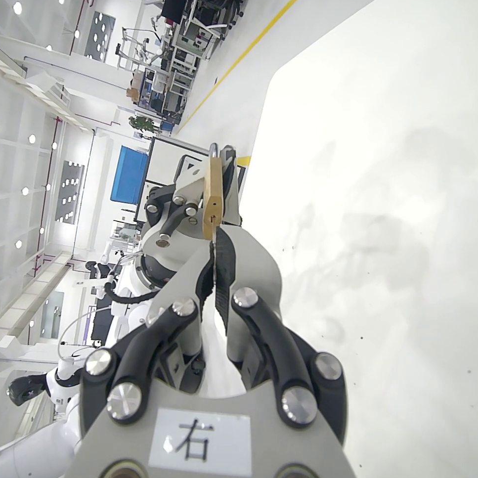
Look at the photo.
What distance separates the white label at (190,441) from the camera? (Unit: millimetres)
It's roughly 56 mm from the lens.

